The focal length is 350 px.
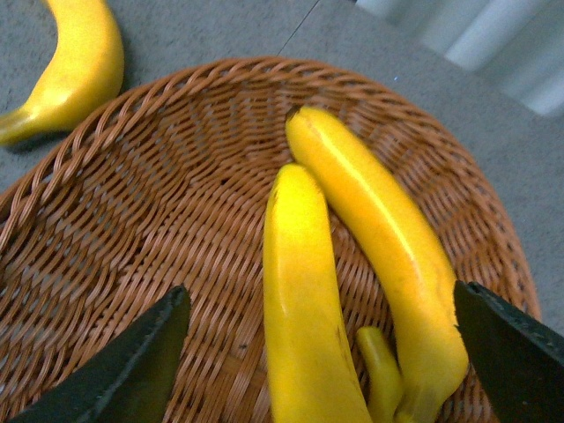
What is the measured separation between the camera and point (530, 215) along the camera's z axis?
0.32m

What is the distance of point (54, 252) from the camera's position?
160 millimetres

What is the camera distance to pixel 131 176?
0.19 metres

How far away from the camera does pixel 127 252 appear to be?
0.20m

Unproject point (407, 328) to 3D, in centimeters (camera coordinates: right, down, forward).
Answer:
(6.9, 6.2, 19.3)

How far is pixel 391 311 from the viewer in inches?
8.28

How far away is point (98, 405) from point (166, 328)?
0.079ft

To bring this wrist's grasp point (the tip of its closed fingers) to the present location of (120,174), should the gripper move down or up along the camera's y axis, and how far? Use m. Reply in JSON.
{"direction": "up", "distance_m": 0.044}

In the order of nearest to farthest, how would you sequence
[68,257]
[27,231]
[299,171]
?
[27,231] → [68,257] → [299,171]

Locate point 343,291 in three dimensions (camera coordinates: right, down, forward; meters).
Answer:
(0.038, 0.048, 0.222)

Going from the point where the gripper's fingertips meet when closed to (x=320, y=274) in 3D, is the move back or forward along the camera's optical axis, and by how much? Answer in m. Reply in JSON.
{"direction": "forward", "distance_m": 0.066}

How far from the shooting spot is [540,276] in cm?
29.1

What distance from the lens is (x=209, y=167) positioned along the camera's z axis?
0.23 metres

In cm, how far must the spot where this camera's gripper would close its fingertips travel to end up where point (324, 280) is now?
6.8

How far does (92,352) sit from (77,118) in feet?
0.45

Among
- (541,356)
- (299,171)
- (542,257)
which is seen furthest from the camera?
(542,257)

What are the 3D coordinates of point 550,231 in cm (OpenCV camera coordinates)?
(24.6, 1.4, 31.9)

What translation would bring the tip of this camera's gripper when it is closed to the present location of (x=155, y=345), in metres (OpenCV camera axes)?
(-0.037, 0.007, -0.021)

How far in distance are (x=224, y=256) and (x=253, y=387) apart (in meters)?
0.07

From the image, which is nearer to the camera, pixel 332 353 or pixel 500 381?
pixel 500 381

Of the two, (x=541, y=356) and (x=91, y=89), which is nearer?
(x=541, y=356)

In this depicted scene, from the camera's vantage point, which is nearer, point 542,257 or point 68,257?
point 68,257

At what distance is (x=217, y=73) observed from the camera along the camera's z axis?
0.650ft

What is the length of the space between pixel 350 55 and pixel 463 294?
0.983ft

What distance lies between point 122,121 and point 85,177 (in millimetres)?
32

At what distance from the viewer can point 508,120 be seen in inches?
14.77

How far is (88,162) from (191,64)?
153 mm
